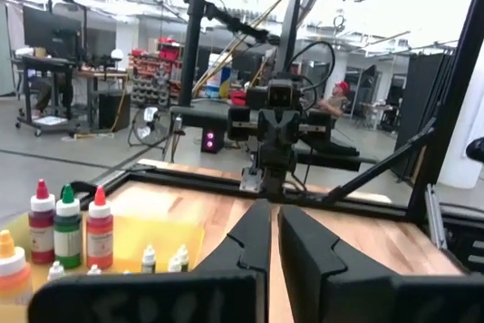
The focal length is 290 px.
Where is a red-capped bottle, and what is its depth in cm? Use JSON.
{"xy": [100, 218], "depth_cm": 39.7}
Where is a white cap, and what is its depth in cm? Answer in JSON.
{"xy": [149, 259], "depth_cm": 40.7}
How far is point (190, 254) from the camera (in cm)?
44.9
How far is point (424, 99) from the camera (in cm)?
362.0
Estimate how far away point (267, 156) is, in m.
0.697
